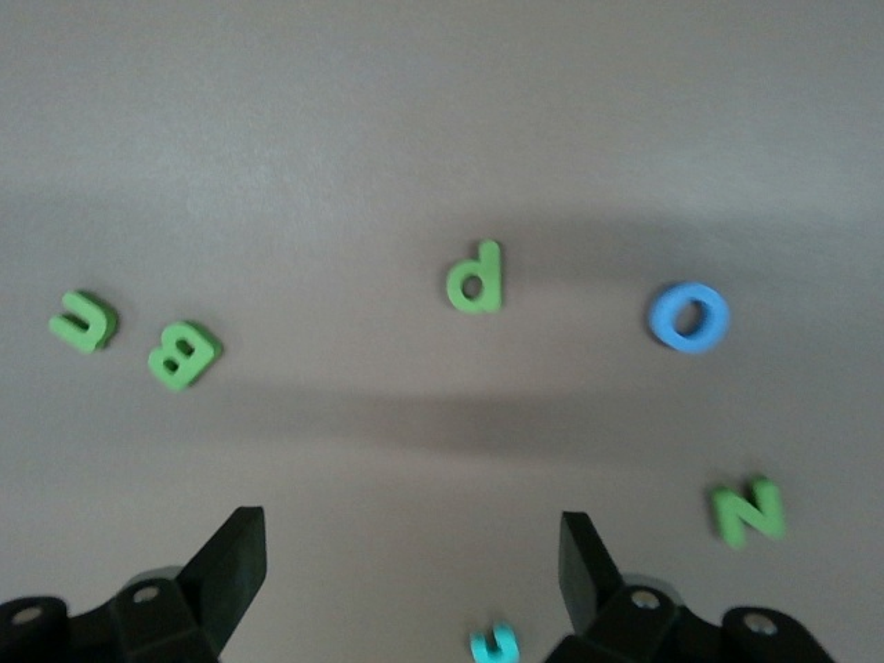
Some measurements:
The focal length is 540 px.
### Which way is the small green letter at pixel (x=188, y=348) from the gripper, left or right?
Confirmed: left.

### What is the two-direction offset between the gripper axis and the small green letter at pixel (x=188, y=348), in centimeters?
You'd move 11.7 cm to the left and 4.8 cm up.

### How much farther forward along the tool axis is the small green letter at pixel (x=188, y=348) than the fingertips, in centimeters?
Roughly 10.4 cm.

